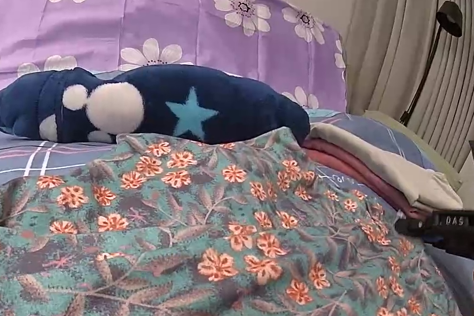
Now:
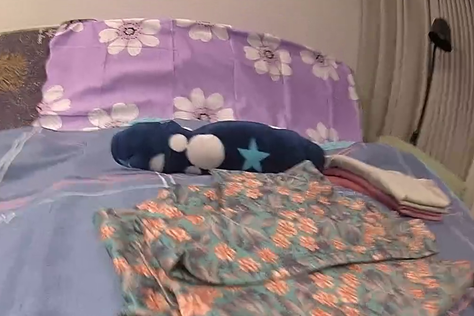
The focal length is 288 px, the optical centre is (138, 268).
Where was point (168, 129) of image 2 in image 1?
[64, 79]
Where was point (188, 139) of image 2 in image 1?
[90, 91]
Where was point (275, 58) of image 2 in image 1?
[251, 12]
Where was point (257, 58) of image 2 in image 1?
[229, 10]
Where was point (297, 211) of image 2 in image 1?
[251, 219]
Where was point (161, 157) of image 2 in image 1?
[51, 119]
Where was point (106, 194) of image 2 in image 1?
out of view
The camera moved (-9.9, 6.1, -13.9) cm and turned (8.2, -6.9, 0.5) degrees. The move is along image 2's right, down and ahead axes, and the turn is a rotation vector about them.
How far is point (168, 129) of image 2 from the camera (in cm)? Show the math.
Match in image 1: (64, 79)
Lens distortion: too large to triangulate
Depth by eye ≈ 43.7 cm
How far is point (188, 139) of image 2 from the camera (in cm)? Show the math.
Match in image 1: (90, 91)
Lens distortion: too large to triangulate
Depth by eye ≈ 42.5 cm
